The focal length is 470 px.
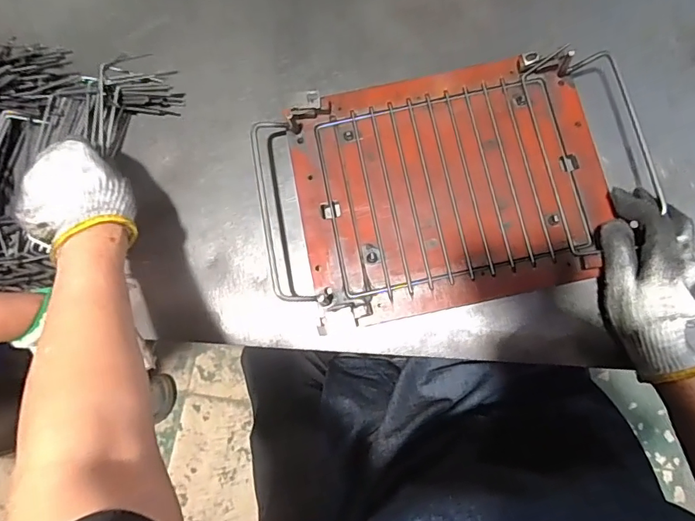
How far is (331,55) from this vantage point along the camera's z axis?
0.523 metres

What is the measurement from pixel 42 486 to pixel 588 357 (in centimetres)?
42.0

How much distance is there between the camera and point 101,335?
336 millimetres

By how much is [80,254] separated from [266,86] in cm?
26.3

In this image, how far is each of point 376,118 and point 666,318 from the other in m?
0.328

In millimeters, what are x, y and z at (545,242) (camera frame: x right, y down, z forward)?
(192, -18, 435)

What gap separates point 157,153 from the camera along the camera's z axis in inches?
20.45

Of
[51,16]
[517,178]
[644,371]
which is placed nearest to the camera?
[644,371]

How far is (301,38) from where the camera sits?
1.760ft

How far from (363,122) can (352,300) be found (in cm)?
18.5

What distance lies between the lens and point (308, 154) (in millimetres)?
491

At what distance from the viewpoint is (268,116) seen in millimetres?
513

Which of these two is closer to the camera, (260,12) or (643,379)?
(643,379)

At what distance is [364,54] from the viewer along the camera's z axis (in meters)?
0.510

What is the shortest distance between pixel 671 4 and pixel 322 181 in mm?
431

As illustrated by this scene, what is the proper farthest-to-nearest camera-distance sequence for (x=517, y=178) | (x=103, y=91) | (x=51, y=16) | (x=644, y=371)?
(x=51, y=16) → (x=103, y=91) → (x=517, y=178) → (x=644, y=371)

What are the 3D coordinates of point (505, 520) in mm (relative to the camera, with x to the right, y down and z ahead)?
(92, 148, 266)

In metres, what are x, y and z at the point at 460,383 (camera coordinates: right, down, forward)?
(0.144, 0.153, 0.579)

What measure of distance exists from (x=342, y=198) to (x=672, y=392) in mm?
341

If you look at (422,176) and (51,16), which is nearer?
(422,176)

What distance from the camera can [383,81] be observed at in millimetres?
491

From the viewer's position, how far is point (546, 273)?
0.432 meters
